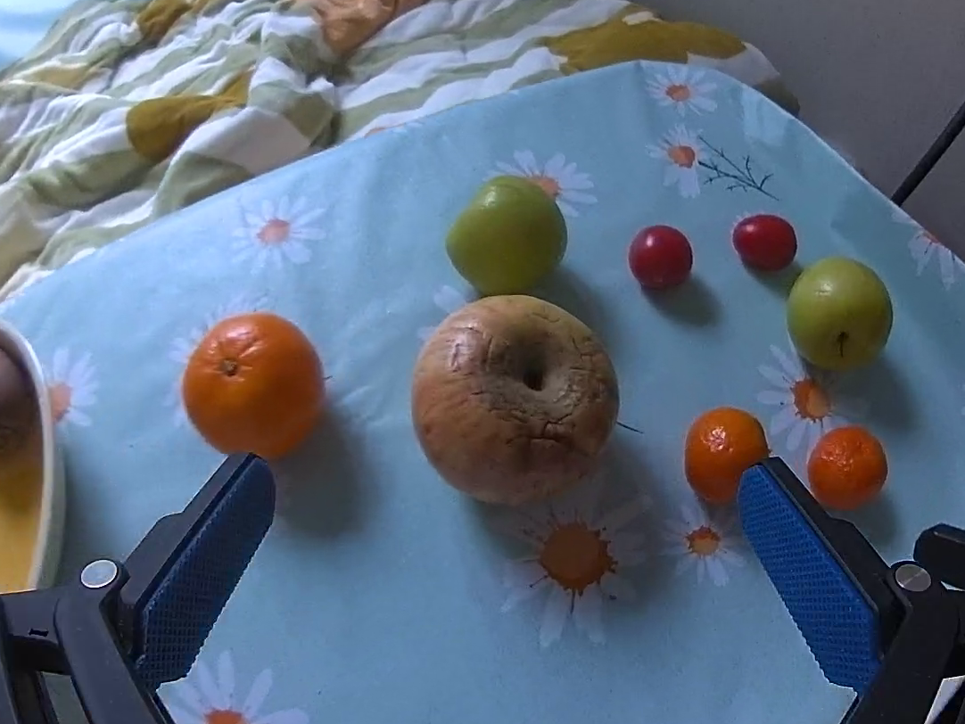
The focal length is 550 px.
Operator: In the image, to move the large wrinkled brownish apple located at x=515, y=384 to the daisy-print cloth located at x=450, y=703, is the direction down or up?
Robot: Down.
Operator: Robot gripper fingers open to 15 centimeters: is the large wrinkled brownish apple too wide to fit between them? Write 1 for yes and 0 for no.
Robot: 0
